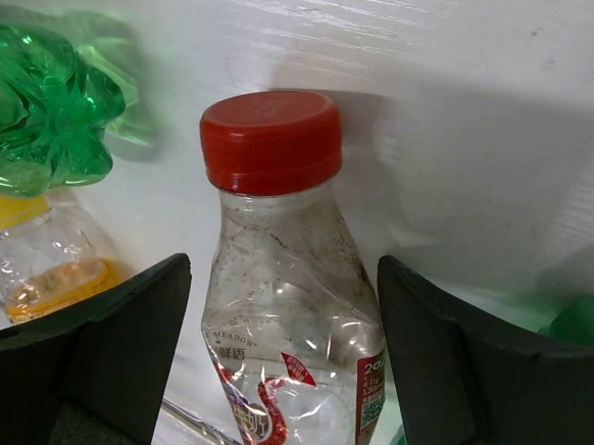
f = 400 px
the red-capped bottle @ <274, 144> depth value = 0.099m
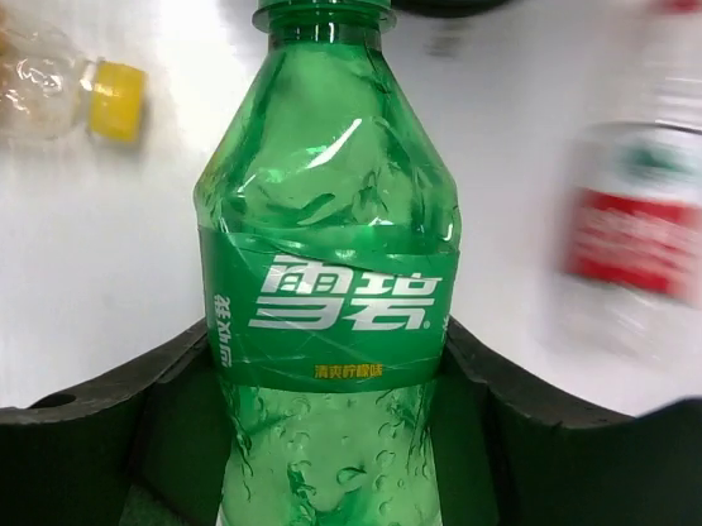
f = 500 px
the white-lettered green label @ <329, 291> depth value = 0.085m
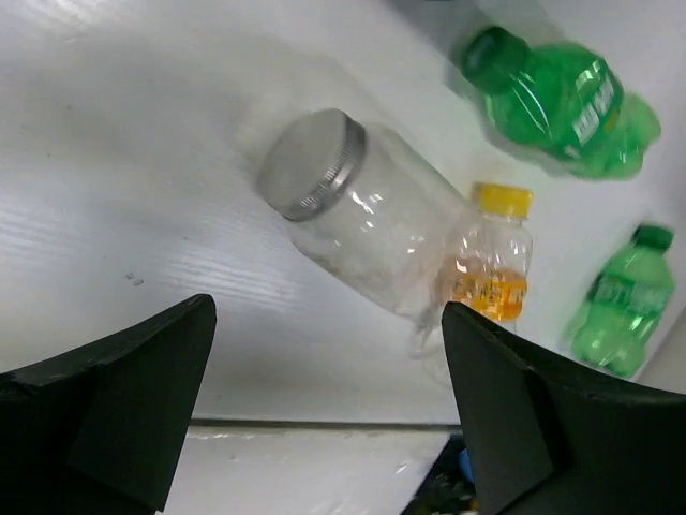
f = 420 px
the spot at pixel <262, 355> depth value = 0.261m
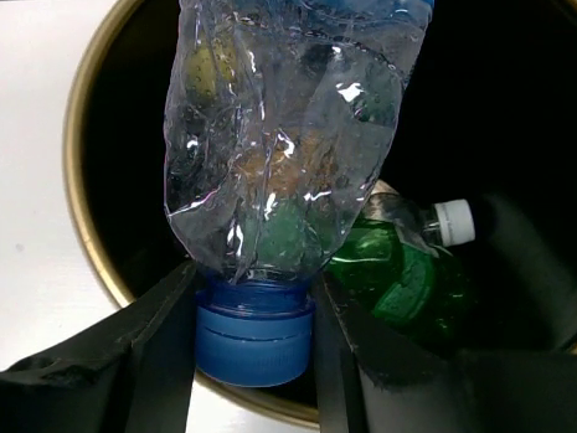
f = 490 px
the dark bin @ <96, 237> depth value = 0.163m
